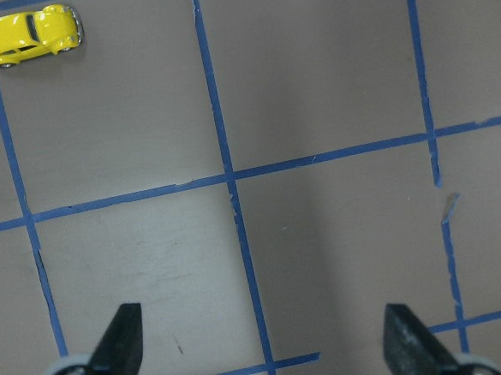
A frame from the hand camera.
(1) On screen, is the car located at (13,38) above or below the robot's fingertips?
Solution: above
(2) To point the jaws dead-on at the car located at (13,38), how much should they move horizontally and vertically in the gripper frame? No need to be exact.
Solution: 24 centimeters to the left, 17 centimeters up
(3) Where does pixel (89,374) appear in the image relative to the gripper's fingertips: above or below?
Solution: below
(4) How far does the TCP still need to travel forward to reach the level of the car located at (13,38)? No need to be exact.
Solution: 27 centimeters
